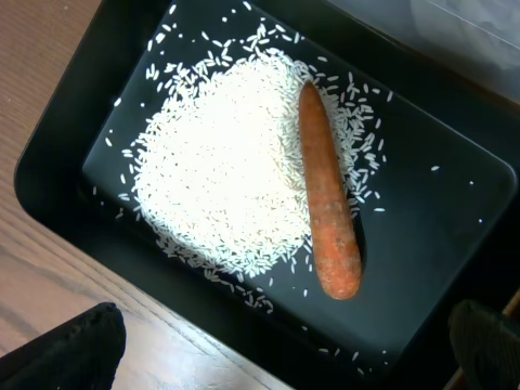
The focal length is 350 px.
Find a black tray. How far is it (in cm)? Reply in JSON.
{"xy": [444, 258], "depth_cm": 22.2}
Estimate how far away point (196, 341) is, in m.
0.243
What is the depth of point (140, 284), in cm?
20.5
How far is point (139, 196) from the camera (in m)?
0.235
